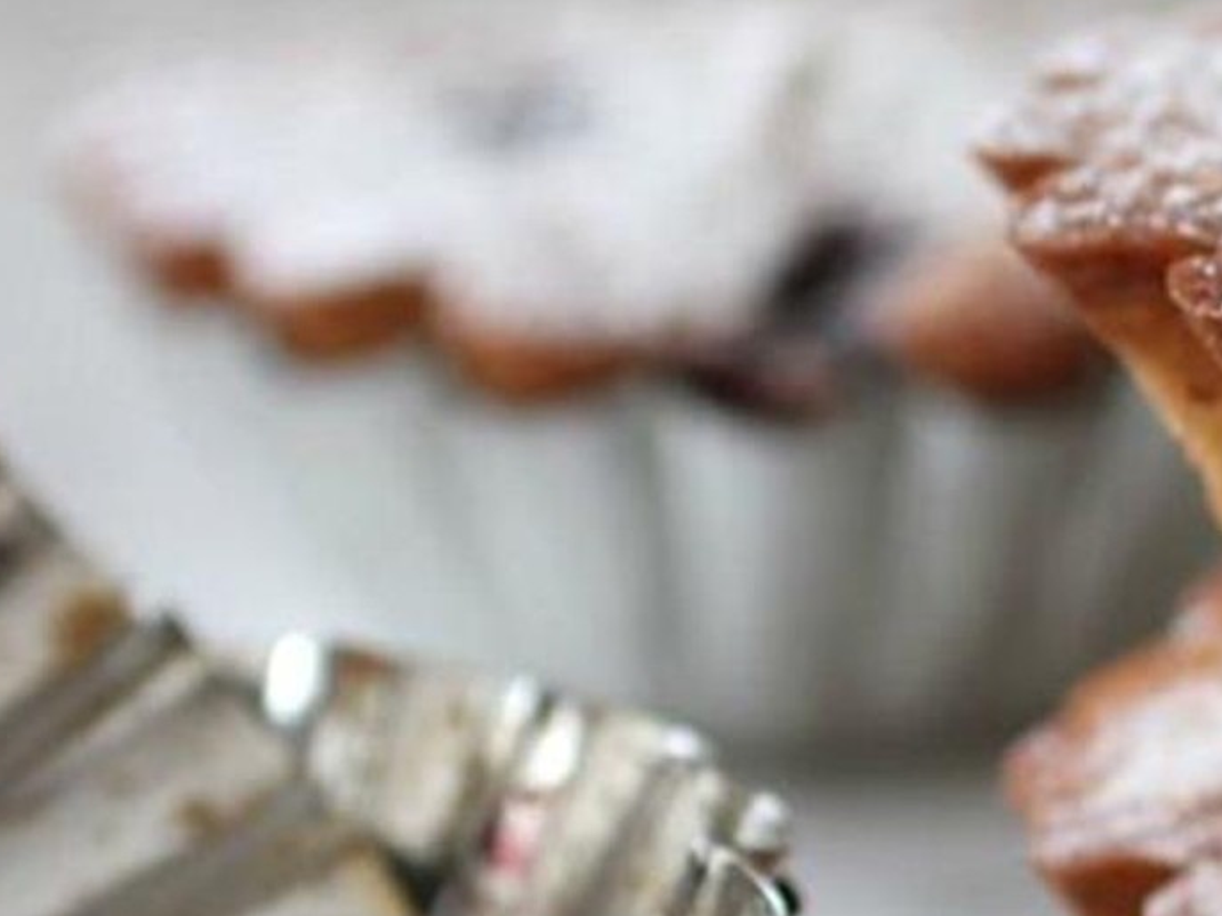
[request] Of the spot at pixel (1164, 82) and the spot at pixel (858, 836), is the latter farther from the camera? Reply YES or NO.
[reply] YES
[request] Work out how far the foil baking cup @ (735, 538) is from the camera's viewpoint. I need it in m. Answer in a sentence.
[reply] The distance between the lens and the foil baking cup @ (735, 538) is 0.441 m.
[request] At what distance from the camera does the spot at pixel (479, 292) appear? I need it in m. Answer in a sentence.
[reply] The estimated depth of the spot at pixel (479, 292) from the camera is 0.441 m.
